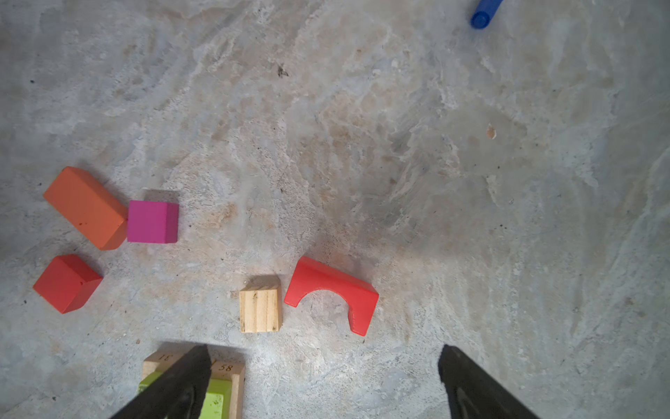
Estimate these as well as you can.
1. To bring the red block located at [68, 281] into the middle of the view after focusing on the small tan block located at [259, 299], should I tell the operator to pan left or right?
left
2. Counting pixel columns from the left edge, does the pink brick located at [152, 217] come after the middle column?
no
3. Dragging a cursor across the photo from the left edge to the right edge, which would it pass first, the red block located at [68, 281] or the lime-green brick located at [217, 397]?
the red block
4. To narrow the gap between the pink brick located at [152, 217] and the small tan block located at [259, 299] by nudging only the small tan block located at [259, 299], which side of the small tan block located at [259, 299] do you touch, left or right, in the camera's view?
right
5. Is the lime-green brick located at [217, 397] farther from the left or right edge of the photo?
right
